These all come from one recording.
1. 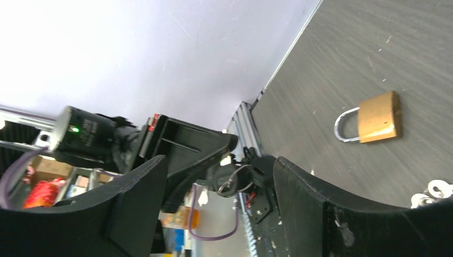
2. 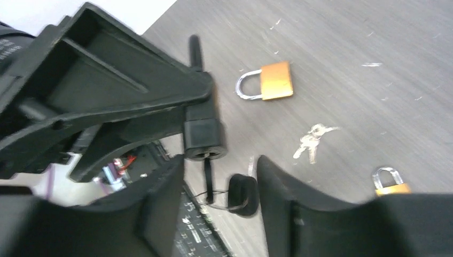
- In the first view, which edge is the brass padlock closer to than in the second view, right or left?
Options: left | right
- right
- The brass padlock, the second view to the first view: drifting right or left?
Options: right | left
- right
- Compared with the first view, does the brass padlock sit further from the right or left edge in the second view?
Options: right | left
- right
